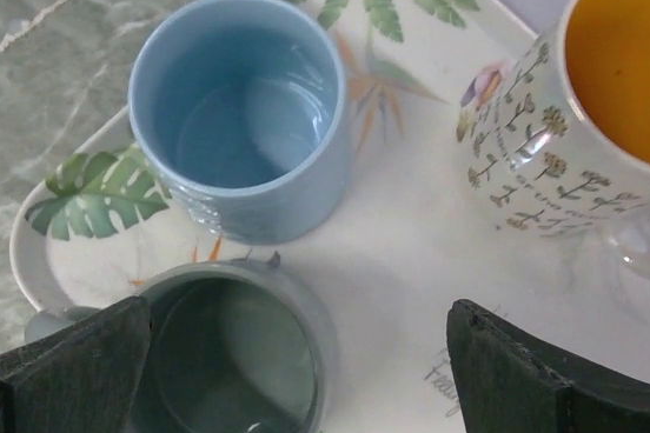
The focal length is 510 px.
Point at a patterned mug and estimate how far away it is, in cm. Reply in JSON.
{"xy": [634, 94], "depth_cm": 23.9}
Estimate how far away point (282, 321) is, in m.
0.27
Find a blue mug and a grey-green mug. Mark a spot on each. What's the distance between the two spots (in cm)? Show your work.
Blue mug: pixel (239, 107), depth ≈ 29.3 cm
Grey-green mug: pixel (226, 377), depth ≈ 27.0 cm
Difference across the image ≈ 14.9 cm
Depth difference = 29.3 − 27.0 = 2.3 cm
Distance = √(difference across the image² + depth difference²) = √(14.9² + 2.3²) = 15.1 cm
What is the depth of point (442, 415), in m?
0.28
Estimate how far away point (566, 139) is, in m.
0.19
